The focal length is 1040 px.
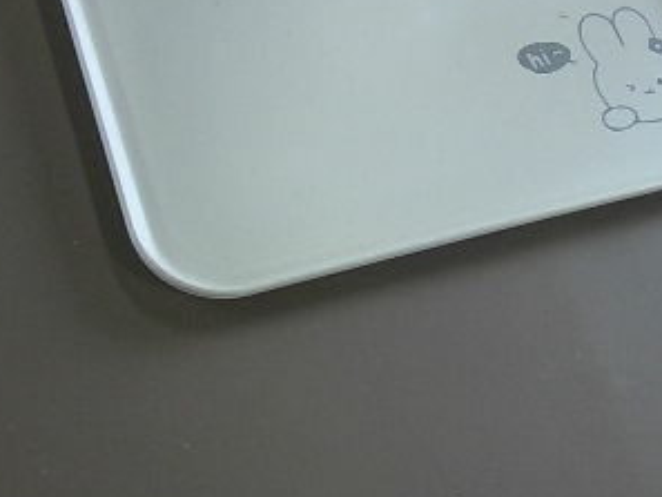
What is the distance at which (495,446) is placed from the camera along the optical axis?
0.386 metres

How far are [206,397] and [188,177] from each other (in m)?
0.086

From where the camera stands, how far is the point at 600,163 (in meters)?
0.450

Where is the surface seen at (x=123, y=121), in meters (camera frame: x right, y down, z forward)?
(-0.078, -0.049, 0.403)

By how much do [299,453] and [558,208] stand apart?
148mm

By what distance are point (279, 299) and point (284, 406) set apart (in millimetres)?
41

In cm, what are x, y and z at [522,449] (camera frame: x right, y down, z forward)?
(7.2, 7.6, 38.9)

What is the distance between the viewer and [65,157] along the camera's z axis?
1.291 feet

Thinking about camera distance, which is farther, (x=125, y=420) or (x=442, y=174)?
(x=442, y=174)

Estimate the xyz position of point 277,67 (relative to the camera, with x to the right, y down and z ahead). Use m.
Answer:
(-0.022, -0.075, 0.430)

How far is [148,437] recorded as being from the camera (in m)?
0.359

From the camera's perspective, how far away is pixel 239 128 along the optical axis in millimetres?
414

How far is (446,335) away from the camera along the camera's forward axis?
0.401m

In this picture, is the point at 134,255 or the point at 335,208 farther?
the point at 335,208

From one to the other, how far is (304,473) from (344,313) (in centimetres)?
6.2

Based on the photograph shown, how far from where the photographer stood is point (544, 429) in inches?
15.51

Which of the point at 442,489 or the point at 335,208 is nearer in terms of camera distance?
the point at 442,489

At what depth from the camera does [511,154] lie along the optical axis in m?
0.441

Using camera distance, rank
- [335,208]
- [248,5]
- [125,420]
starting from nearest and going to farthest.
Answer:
[125,420]
[335,208]
[248,5]

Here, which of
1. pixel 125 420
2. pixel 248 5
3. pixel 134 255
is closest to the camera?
pixel 125 420

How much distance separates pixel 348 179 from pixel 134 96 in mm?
89

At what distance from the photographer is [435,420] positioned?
0.385 meters

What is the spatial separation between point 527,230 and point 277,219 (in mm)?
106
